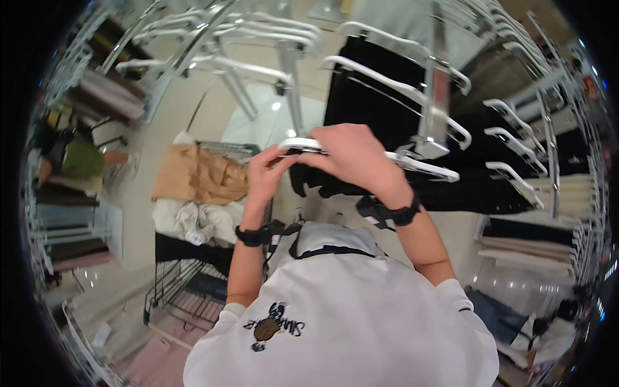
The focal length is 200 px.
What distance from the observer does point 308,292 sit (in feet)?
0.901

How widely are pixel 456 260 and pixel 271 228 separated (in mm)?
2767

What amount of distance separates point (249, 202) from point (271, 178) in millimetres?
64

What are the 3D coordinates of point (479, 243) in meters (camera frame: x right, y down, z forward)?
(1.481, 0.421, 1.378)

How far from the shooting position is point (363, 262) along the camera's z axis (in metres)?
0.366

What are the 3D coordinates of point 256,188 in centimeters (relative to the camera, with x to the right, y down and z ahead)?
(-11.8, -1.9, 35.1)

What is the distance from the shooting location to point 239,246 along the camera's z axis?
374 millimetres

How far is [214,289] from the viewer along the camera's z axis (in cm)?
77.2

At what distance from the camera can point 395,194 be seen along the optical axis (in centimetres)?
26.6

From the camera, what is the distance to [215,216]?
669 mm

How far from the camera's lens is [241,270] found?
370 millimetres

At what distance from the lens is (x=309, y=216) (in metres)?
1.472

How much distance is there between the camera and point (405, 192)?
0.876 ft

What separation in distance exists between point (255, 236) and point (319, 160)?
7.93 inches

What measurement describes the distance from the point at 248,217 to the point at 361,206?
208 mm

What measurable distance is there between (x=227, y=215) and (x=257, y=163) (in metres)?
0.454

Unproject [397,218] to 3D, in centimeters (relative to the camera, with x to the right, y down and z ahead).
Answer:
(11.6, 3.0, 28.6)
